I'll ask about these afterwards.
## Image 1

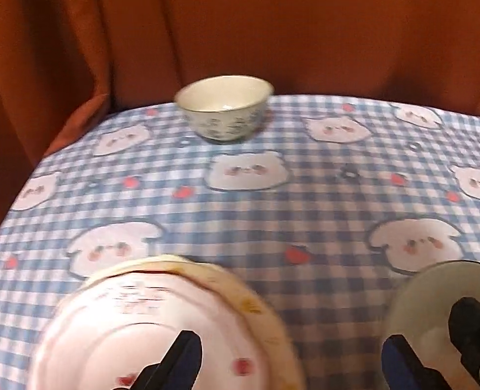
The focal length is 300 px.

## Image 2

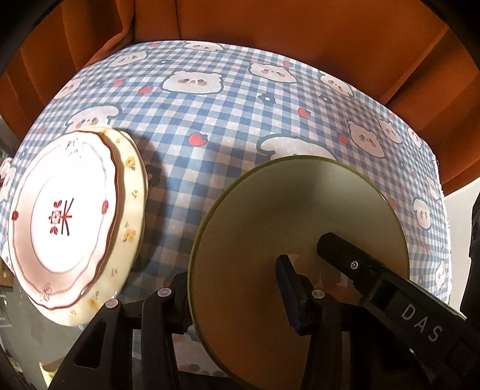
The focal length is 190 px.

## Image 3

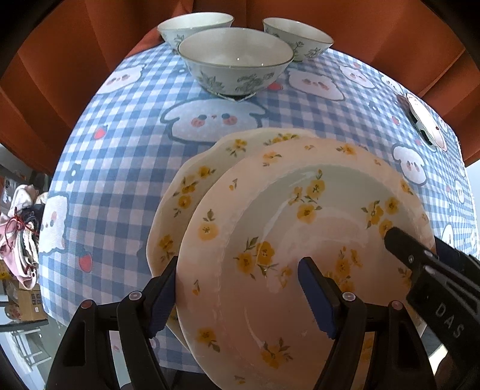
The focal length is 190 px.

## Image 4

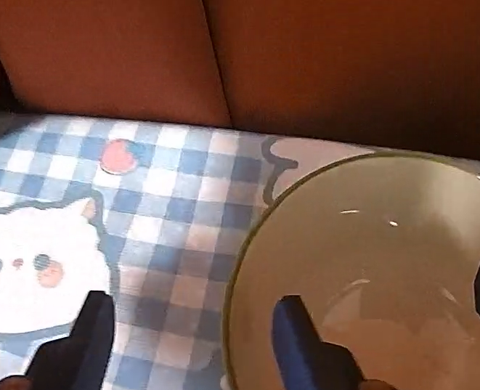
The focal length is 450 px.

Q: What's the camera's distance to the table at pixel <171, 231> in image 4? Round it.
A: 23 centimetres.
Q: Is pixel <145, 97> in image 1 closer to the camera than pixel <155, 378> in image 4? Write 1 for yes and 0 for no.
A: 0
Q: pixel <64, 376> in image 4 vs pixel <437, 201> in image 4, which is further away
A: Pixel <437, 201> in image 4.
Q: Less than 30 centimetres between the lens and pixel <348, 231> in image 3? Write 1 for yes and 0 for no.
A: 1
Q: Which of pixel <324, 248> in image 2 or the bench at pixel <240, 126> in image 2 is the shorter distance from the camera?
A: Pixel <324, 248> in image 2.
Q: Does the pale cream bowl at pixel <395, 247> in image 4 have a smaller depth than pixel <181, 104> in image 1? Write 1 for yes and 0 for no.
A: 1
